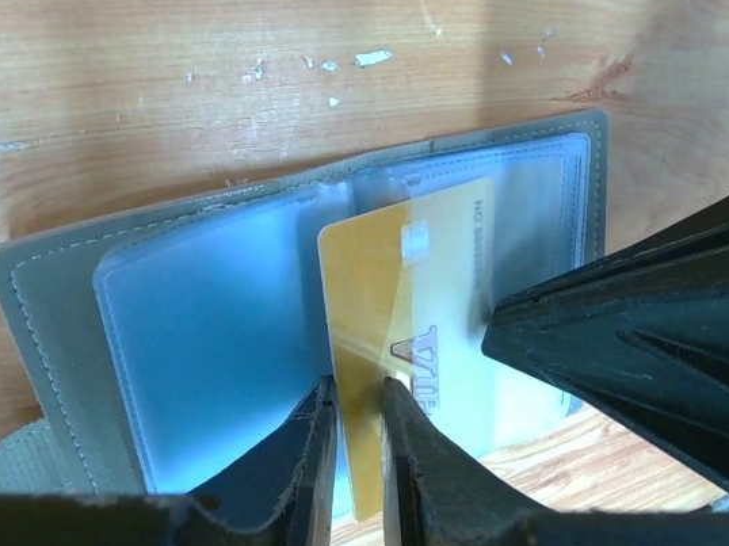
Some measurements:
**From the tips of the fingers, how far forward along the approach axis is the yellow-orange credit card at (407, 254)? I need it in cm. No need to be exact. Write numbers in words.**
two centimetres

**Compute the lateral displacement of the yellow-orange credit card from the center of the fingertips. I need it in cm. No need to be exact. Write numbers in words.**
right: one centimetre

